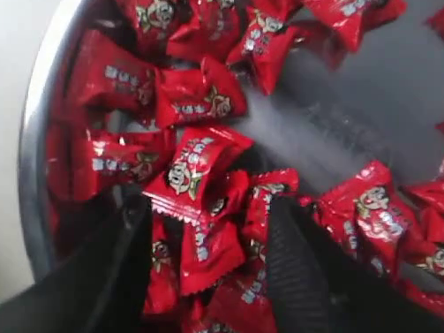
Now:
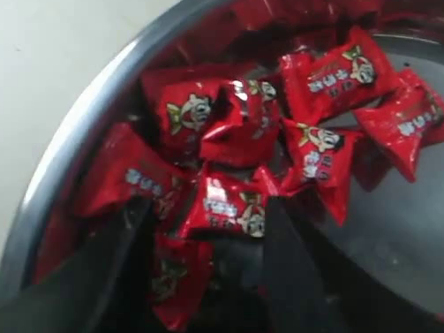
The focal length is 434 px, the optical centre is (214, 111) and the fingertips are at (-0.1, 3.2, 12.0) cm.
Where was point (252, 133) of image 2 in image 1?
[210, 35]
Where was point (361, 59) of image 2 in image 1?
out of view
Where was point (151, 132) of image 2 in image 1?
[124, 33]
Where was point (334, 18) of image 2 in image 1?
out of view
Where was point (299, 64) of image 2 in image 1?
out of view
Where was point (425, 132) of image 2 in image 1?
[366, 11]
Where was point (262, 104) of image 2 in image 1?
[220, 10]
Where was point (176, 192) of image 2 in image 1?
[152, 81]
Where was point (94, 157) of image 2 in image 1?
[75, 59]
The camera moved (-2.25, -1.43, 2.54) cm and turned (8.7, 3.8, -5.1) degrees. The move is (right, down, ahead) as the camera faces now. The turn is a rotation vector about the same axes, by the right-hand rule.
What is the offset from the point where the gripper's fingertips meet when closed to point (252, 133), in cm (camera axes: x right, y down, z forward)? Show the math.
Same point in image 1: (210, 35)
Lens distortion: small
Without the rotation = (210, 35) rotated by (-8.7, -3.8, 5.1) degrees = (185, 100)
Shift in x = 185 - 252 = -67 px
Pixels from centre = 185 - 214 = -29 px
Depth = (focal length * move right - pixels from centre * move ahead) / shift = (434 * (-2.25) - (-29) * 2.54) / (-67) = (-976.5 - (-73.66)) / (-67) = -902.84 / (-67) = 13.5 cm
Right of the camera = (x - centre x) * depth / focal length = (252 - 214) * 13.5 / 434 = 1.2 cm
Down from the camera = (y - centre y) * depth / focal length = (133 - 111) * 13.5 / 434 = 0.7 cm
Offset = (right, down, depth) - fingertips = (1.2, 0.7, 13.5) - (-0.1, 3.2, 12.0) = (1.3, -2.5, 1.5) cm
Between the fingers? no
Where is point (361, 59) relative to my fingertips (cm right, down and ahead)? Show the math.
Same point in image 1: out of view, so can't triangulate
Depth by eye ≈ 15.8 cm
Right of the camera = (x - centre x) * depth / focal length = (361 - 214) * 15.8 / 434 = 5.4 cm
Down from the camera = (y - centre y) * depth / focal length = (59 - 111) * 15.8 / 434 = -1.9 cm
Offset = (right, down, depth) - fingertips = (5.4, -1.9, 15.8) - (-0.1, 3.2, 12.0) = (5.5, -5.1, 3.8) cm
Between the fingers? no
